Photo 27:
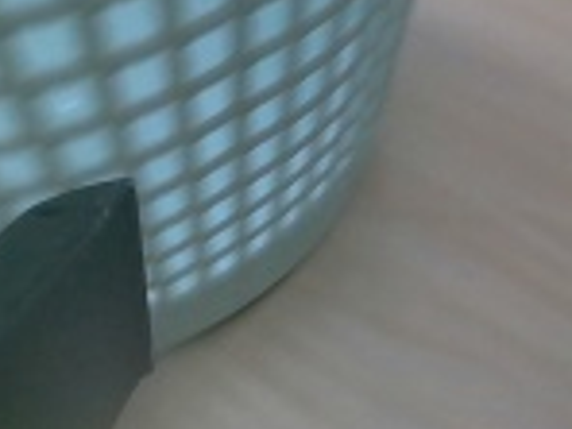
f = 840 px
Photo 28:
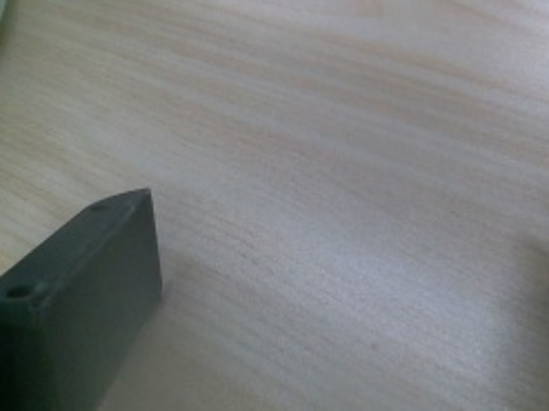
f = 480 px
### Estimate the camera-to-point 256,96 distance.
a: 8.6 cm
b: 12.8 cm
b

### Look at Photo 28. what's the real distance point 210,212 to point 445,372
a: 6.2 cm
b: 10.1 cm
a

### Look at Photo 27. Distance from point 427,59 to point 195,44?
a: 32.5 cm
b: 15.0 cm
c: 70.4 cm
b

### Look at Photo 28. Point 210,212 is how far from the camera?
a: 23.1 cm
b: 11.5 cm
b

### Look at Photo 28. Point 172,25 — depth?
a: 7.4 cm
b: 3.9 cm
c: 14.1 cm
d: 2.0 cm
c

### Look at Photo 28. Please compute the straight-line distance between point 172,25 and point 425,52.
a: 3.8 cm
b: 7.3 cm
b

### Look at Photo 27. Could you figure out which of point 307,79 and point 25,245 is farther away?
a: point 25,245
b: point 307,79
b

